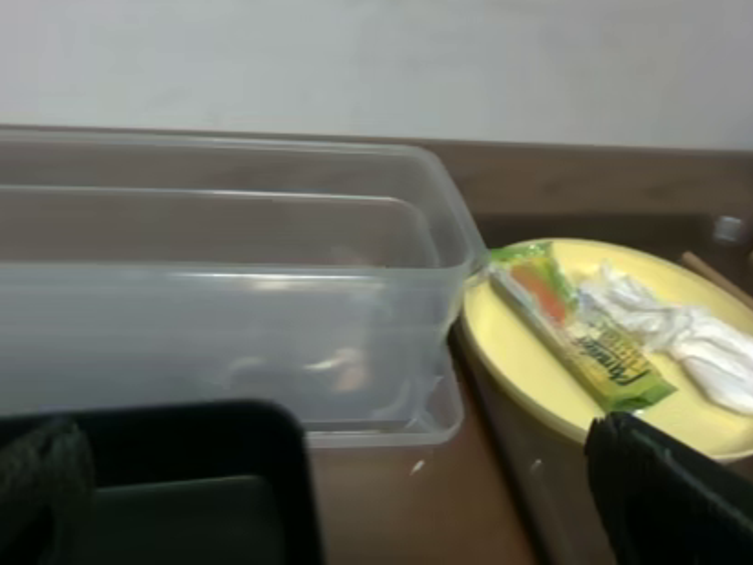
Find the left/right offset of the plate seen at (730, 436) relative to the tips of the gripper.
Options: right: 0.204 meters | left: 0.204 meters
right: 0.204 meters
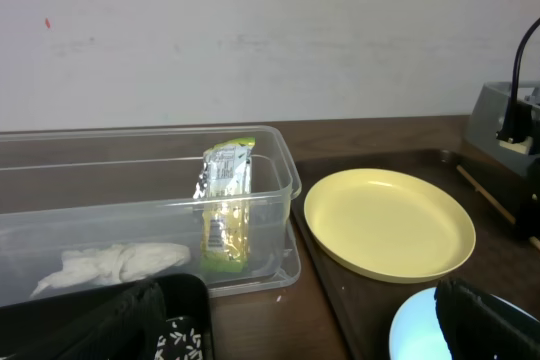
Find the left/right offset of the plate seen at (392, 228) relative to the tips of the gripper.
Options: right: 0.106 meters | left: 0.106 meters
right: 0.106 meters
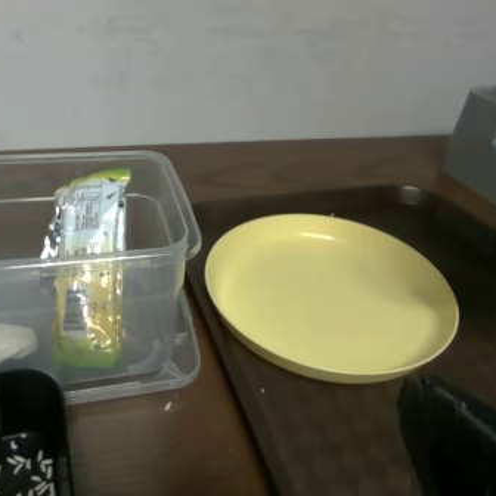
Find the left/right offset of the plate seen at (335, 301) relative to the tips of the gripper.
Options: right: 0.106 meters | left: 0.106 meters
right: 0.106 meters
